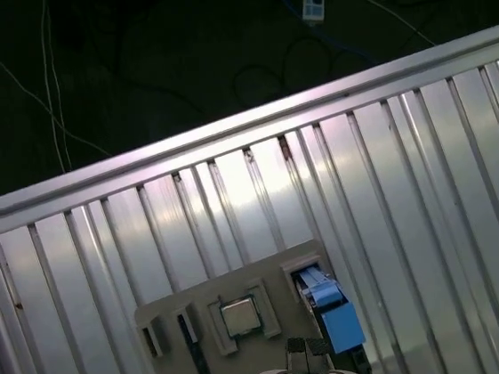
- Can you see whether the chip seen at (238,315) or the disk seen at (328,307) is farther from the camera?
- the chip
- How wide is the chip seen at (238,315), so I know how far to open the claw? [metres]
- roughly 0.034 metres
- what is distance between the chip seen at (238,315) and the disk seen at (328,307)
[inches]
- roughly 6.1 inches
